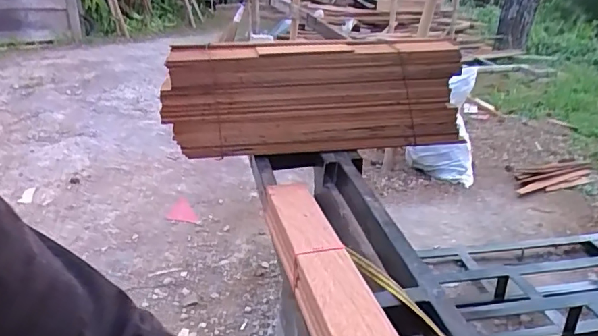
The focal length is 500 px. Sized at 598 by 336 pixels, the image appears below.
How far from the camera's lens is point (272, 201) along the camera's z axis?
2.484 feet

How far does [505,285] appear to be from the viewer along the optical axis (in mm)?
1692

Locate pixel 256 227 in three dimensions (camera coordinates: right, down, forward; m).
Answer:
(-0.172, 0.241, 2.035)

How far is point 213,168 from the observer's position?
2.523m

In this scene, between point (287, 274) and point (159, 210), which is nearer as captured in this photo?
point (287, 274)

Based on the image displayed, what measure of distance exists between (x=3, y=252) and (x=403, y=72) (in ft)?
3.241

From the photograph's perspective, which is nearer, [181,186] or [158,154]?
[181,186]

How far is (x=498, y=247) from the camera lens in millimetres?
2064

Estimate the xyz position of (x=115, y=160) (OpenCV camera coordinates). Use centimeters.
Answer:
(-97.7, -4.1, 265.1)

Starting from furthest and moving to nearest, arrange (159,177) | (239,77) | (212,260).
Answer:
(159,177), (212,260), (239,77)

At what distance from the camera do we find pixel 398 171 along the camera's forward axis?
2715mm

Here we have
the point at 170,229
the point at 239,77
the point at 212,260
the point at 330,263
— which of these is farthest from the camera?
the point at 170,229

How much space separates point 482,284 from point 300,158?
95.4 centimetres

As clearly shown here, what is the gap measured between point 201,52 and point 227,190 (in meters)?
1.349

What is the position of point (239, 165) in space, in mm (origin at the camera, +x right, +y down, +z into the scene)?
(-288, -12, 2431)

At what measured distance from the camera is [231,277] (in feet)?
5.741

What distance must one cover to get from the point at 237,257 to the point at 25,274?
1672mm

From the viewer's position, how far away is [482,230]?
227.6 centimetres

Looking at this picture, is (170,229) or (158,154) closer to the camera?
(170,229)

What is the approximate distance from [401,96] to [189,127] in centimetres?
46.1

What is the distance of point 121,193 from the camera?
2.344 meters

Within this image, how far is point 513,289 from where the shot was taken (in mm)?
1693

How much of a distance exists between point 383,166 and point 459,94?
22.18 inches
